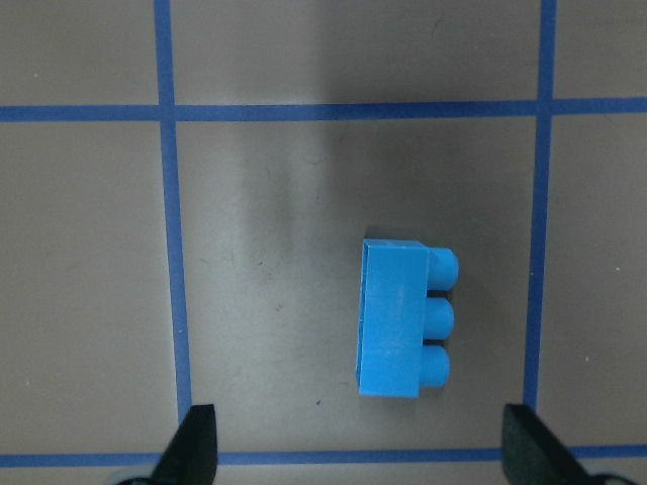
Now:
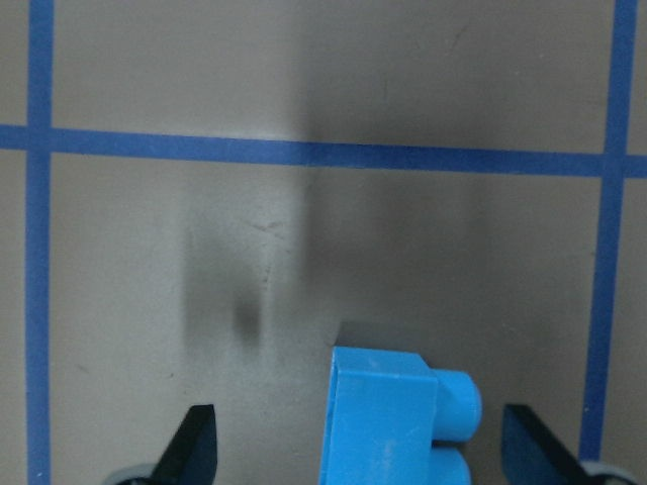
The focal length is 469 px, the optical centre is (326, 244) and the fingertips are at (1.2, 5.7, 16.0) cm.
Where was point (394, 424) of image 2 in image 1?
[403, 276]
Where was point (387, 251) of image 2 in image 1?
[395, 174]
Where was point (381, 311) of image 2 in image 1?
[392, 215]
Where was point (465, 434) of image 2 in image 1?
[448, 285]
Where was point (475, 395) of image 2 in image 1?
[454, 260]
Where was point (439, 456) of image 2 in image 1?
[432, 300]
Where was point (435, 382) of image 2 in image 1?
[427, 250]
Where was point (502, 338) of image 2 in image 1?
[473, 228]
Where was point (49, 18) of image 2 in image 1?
[168, 32]
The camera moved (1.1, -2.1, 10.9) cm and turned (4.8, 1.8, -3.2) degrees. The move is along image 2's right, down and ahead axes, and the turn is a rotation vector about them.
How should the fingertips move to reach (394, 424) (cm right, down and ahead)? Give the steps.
Same point in image 1: (403, 276)
Lens distortion: small
Corrected for the turn = (403, 276) rotated by (-4.8, -1.8, 3.2) degrees = (386, 319)
Parallax in y = 319 - 424 = -105 px
Pixels from centre = 319 - 244 = 75 px
Depth = (focal length * move down - pixels from centre * move ahead) / parallax = (469 * (-2.1) - 75 * 10.9) / (-105) = (-984.9 - 817.5) / (-105) = -1802.4 / (-105) = 17.2 cm
Right of the camera = (x - centre x) * depth / focal length = (394 - 326) * 17.2 / 469 = 2.5 cm
Down from the camera = (y - centre y) * depth / focal length = (424 - 244) * 17.2 / 469 = 6.6 cm
From the fingertips = (right, down, depth) - fingertips = (2.5, 6.6, 17.2) - (1.2, 5.7, 16.0) = (1.3, 0.9, 1.2) cm
Between the fingers? maybe
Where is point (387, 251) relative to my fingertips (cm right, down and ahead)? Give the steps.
Same point in image 1: (395, 174)
Lens distortion: small
Corrected for the turn = (395, 174) rotated by (-4.8, -1.8, 3.2) degrees = (382, 217)
Parallax in y = 217 - 251 = -34 px
Pixels from centre = 217 - 244 = -27 px
Depth = (focal length * move down - pixels from centre * move ahead) / parallax = (469 * (-2.1) - (-27) * 10.9) / (-34) = (-984.9 - (-294.3)) / (-34) = -690.6 / (-34) = 20.3 cm
Right of the camera = (x - centre x) * depth / focal length = (387 - 326) * 20.3 / 469 = 2.6 cm
Down from the camera = (y - centre y) * depth / focal length = (251 - 244) * 20.3 / 469 = 0.3 cm
From the fingertips = (right, down, depth) - fingertips = (2.6, 0.3, 20.3) - (1.2, 5.7, 16.0) = (1.4, -5.4, 4.3) cm
Between the fingers? no
